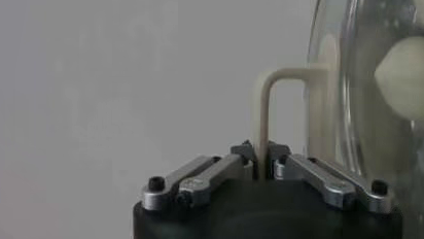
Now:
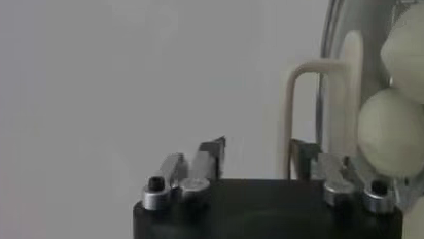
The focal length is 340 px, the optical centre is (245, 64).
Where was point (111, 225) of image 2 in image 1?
[123, 191]
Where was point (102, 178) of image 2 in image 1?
[115, 144]
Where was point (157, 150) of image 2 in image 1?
[171, 117]
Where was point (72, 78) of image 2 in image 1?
[88, 43]
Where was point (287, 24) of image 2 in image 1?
out of view
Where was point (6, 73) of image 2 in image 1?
[22, 36]
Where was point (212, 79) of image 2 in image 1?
[227, 47]
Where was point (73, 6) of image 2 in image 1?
out of view
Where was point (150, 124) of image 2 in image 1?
[165, 90]
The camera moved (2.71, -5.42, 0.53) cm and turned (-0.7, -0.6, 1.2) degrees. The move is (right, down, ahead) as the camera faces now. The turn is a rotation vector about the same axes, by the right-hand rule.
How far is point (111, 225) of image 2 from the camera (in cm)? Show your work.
Match in image 1: (123, 191)
Lens distortion: small
Corrected for the turn = (123, 191) rotated by (0.7, 0.6, -1.2) degrees = (130, 188)
Disparity in y = 188 - 225 = -37 px
Pixels from centre = 188 - 64 = 124 px
Depth = (focal length · move down - pixels from centre · move ahead) / disparity = (340 · (-5.42) - 124 · 0.53) / (-37) = (-1842.8 - 65.72) / (-37) = -1908.52 / (-37) = 51.6 cm
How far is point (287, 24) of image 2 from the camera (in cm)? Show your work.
Match in image 1: out of view, so can't triangulate
Depth ≈ 50.6 cm
